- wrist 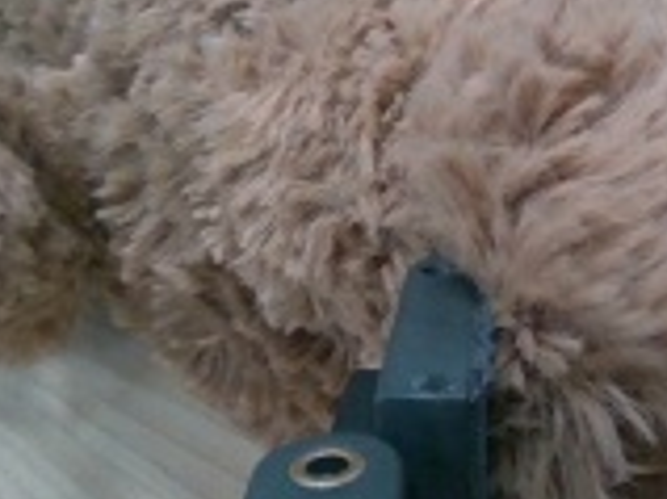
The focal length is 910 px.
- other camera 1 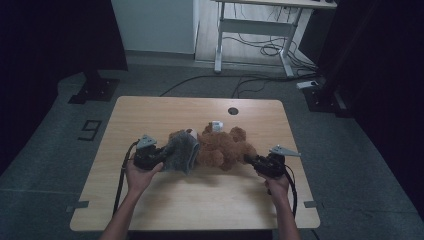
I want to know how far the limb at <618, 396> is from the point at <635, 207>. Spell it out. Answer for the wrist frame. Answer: eighteen millimetres
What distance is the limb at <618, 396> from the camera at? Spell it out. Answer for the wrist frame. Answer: eighty-one millimetres
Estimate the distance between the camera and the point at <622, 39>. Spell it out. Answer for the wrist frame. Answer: ninety-two millimetres
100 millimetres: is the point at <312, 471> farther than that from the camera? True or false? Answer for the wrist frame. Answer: false
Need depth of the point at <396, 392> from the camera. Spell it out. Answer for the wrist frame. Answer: seventy-six millimetres
